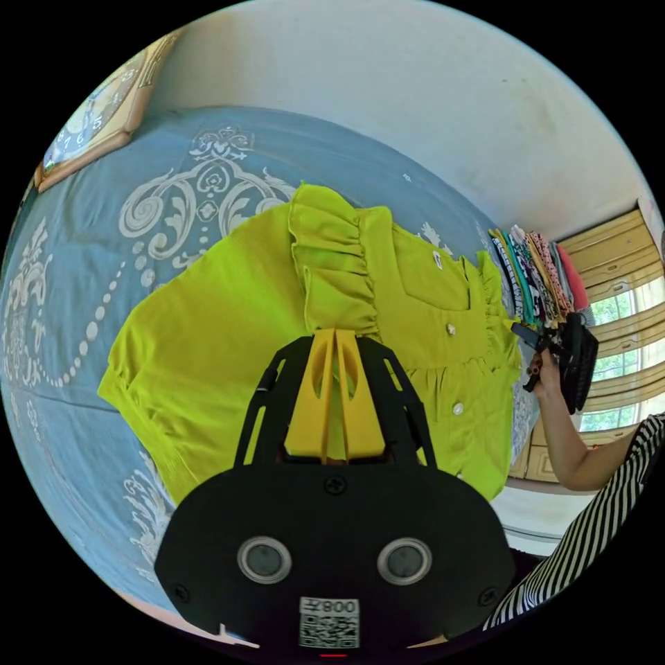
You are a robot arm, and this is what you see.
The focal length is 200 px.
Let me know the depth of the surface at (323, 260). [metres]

0.204 m.

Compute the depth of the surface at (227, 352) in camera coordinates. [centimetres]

Looks like 16.3 cm.

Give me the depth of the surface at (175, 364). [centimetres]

It's 13.9 cm away.

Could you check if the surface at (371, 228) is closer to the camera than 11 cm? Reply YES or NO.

NO

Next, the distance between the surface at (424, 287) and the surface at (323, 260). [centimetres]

They're about 19.1 cm apart.

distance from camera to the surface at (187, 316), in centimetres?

15.2 cm, roughly.

